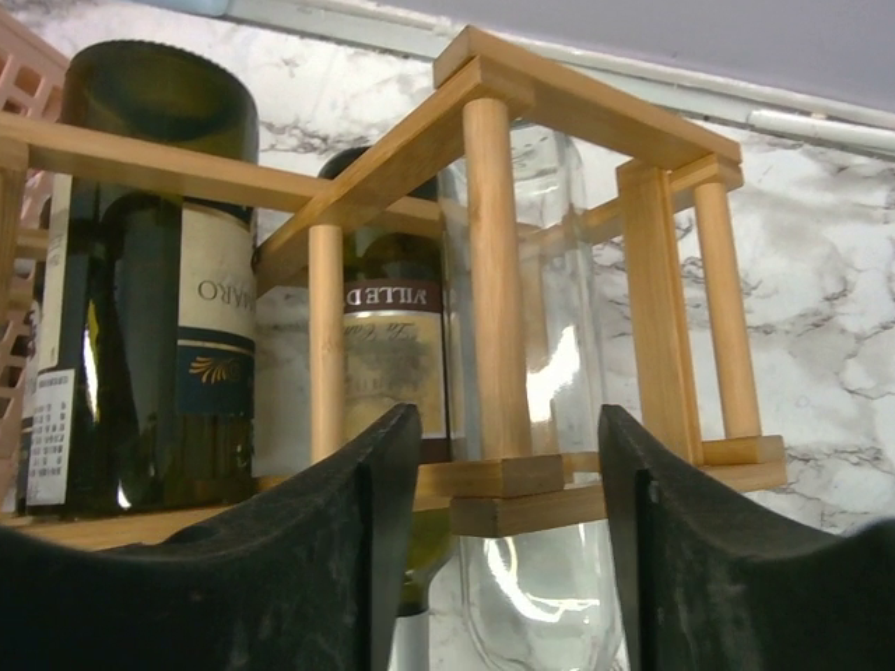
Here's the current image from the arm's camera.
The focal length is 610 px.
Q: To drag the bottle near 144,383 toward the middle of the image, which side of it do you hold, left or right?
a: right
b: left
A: a
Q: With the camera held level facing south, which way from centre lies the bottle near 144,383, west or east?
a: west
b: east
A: b
